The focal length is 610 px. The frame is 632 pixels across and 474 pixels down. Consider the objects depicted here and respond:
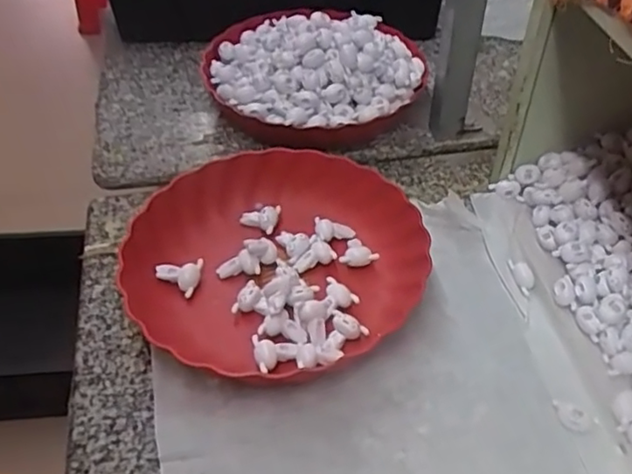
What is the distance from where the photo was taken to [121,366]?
48.4 centimetres

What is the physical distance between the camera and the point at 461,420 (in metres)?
0.446

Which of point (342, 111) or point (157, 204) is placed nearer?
point (157, 204)

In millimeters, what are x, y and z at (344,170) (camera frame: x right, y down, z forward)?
(28, -63, 580)

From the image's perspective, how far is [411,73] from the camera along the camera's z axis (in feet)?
2.200

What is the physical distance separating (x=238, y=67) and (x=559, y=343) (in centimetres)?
45.4

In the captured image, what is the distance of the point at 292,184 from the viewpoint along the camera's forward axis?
59.9cm

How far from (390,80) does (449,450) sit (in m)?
0.401

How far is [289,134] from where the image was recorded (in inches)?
24.65

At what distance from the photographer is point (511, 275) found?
52.8 cm

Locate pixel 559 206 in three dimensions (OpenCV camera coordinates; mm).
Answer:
(223, -28, 542)

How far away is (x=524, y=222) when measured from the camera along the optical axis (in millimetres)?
566

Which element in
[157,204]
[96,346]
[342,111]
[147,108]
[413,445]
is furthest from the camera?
[147,108]

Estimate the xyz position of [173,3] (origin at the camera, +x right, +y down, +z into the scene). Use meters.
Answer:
(-0.171, -0.284, 0.762)

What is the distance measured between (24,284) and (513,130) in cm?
129.2

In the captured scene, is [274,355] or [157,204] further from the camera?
[157,204]

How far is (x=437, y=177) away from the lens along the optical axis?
64.2cm

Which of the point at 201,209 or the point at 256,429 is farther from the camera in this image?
the point at 201,209

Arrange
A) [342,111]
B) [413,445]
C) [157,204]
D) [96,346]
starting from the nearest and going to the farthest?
[413,445] < [96,346] < [157,204] < [342,111]

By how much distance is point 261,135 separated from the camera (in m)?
0.655

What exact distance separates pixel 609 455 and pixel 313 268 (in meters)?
0.275

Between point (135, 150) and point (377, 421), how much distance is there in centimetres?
39.5

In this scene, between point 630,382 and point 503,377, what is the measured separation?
3.67 inches
